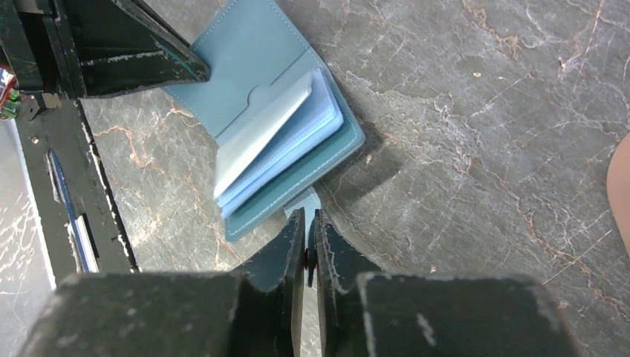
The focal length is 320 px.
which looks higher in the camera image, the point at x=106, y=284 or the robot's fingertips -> The robot's fingertips are higher in the camera image.
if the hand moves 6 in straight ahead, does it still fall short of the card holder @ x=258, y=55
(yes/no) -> no
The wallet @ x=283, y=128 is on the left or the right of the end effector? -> Left, no doubt.
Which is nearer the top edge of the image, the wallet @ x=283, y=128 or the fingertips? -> The wallet @ x=283, y=128 is closer to the top edge than the fingertips.
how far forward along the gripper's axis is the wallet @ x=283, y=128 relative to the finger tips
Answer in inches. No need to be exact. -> 2 in in the pointing direction.
